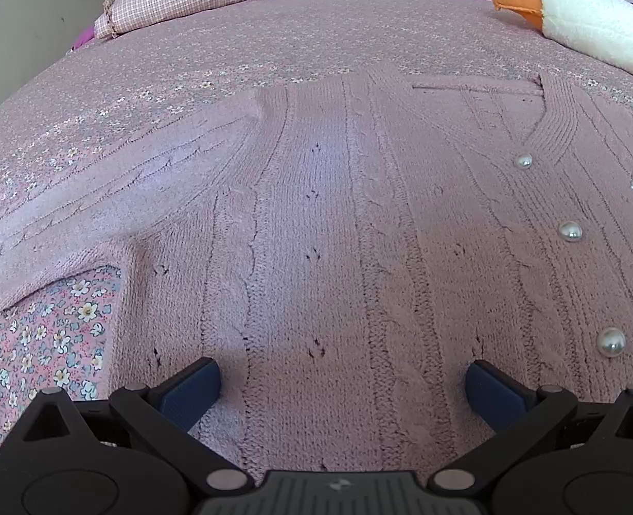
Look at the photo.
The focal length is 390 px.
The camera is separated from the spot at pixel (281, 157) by 0.260 m.
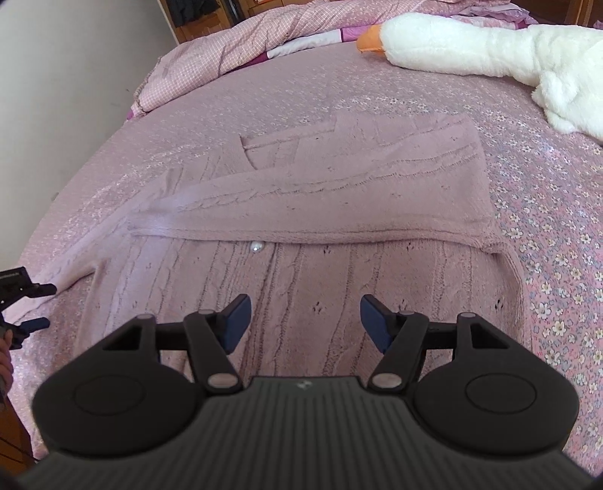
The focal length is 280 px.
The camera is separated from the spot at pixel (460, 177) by 0.239 m.
